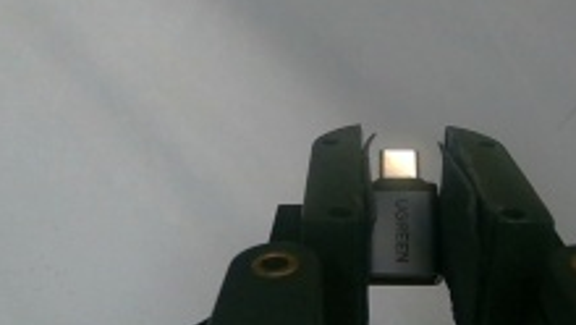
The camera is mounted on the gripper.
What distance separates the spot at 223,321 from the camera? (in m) approx. 0.063 meters
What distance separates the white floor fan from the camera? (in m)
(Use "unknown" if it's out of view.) unknown
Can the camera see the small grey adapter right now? yes
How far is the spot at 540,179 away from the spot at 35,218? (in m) approx. 0.138 meters
